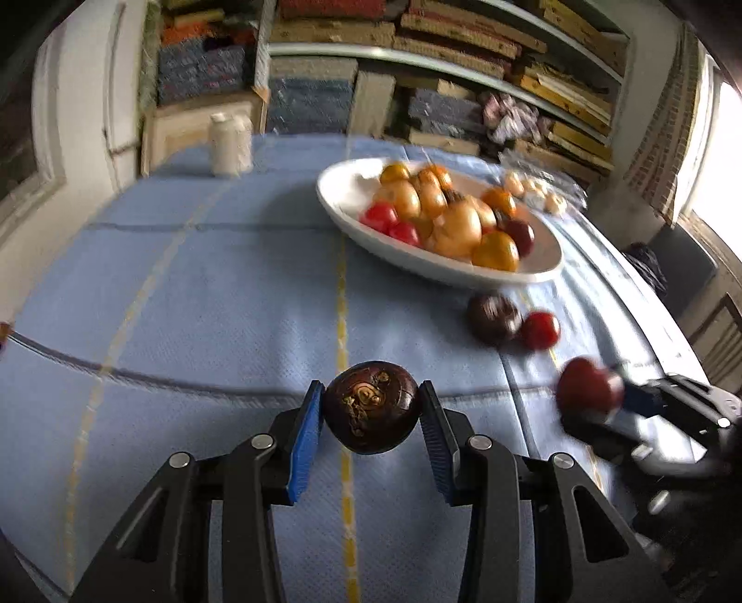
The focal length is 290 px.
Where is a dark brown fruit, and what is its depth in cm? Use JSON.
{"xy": [371, 406], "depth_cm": 10.5}
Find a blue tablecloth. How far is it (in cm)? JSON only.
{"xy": [209, 302], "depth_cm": 17.2}
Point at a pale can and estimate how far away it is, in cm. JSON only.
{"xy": [230, 143], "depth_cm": 29.3}
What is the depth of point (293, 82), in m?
0.912
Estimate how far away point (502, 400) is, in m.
0.155
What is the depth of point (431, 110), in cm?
103.8
